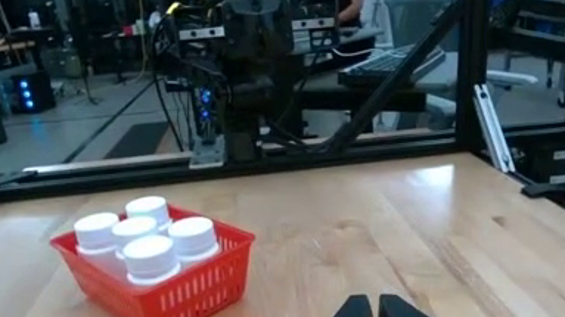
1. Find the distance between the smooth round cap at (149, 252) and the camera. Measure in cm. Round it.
36 cm
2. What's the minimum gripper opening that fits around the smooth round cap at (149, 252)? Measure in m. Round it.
0.04 m
